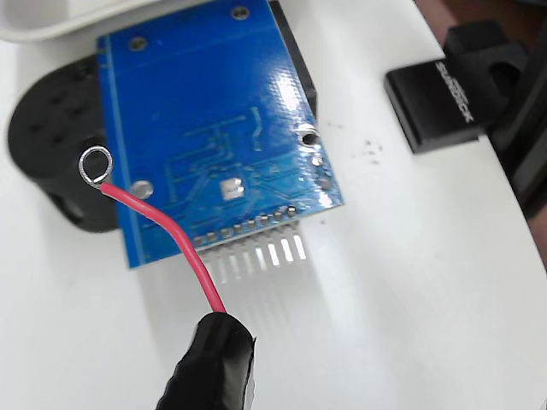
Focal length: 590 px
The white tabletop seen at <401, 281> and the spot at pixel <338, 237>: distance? 4.0 centimeters
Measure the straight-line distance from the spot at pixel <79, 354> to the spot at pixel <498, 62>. 28.7 centimeters
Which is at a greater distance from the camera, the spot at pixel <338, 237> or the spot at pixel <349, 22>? The spot at pixel <349, 22>
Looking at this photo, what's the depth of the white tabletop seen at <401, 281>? 29.3 centimeters
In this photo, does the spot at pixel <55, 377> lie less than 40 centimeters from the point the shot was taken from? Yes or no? Yes
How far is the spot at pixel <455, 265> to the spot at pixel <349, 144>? 8.8 centimeters
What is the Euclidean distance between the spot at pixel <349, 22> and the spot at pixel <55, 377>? 27.6 centimeters
